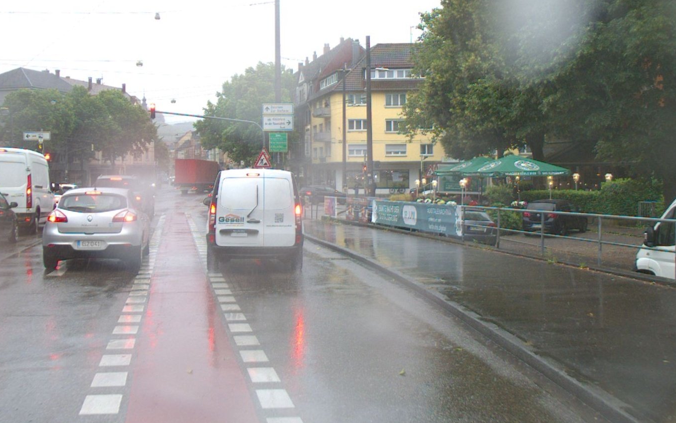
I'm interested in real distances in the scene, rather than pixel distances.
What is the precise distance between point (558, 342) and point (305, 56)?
38844 mm

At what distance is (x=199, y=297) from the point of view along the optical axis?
11.1m

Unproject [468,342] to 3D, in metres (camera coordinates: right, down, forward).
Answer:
(1.27, 1.22, 7.97)

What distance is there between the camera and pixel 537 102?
24717mm

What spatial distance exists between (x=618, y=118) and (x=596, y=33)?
2.18 m

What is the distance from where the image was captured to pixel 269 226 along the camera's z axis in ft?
45.3

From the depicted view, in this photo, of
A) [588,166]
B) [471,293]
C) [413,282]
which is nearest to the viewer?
[471,293]

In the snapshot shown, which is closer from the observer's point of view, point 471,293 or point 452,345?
point 452,345

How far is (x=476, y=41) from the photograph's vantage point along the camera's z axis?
151 feet

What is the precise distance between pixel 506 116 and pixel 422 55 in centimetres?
4452

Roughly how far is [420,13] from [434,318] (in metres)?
62.7

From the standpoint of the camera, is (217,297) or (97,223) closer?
(217,297)

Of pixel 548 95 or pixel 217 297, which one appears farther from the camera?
pixel 548 95

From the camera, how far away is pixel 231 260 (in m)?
13.8

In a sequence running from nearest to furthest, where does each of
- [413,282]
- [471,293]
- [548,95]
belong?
[471,293] → [413,282] → [548,95]

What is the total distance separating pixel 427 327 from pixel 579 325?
5.09 ft

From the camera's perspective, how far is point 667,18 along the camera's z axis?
20388 millimetres

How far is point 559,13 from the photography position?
71.8ft

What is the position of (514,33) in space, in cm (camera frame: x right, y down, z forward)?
(528, -509, 2408)

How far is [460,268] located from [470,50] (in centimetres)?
3282

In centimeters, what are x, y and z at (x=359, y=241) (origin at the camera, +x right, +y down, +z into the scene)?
(122, 162, 4574)

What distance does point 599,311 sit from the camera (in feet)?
29.8

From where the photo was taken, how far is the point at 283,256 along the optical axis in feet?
45.3
